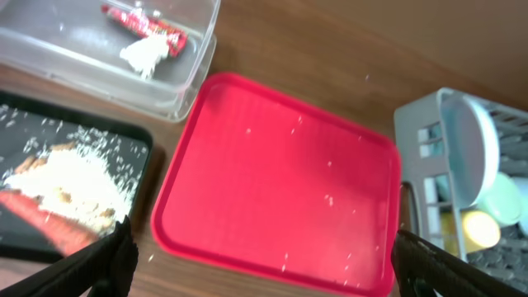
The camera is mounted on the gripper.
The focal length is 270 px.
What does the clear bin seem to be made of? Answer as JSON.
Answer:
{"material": "plastic"}
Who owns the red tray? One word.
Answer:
Unknown
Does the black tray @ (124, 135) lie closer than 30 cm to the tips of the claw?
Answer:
No
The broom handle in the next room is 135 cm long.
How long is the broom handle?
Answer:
The broom handle is 135 cm long.
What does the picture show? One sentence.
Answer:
An empty red tray sits on a brown wooden surface, with a clear bin, a black tray of items and a grey rack of dishes around it.
